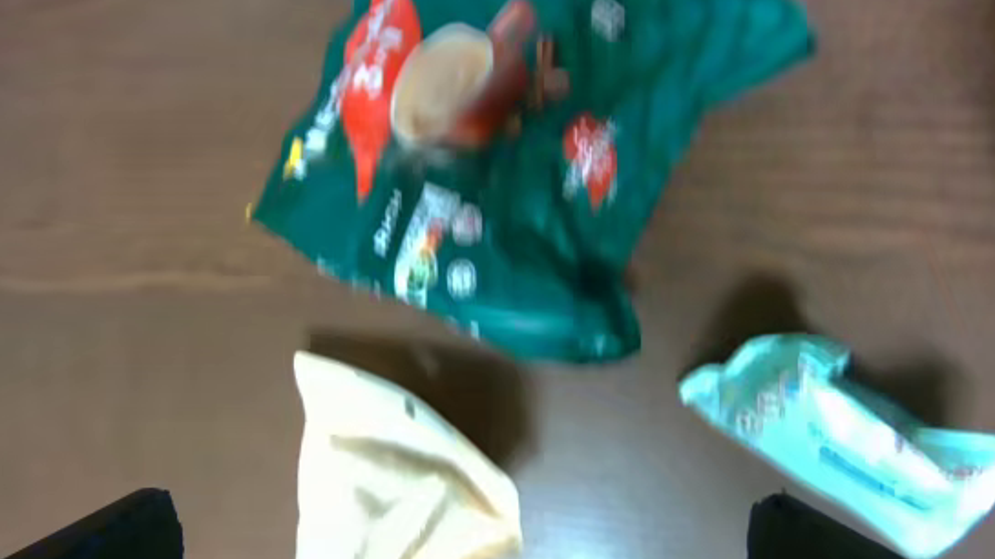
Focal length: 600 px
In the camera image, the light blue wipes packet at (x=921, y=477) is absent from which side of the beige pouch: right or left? left
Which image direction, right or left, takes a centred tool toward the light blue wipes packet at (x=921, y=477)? right
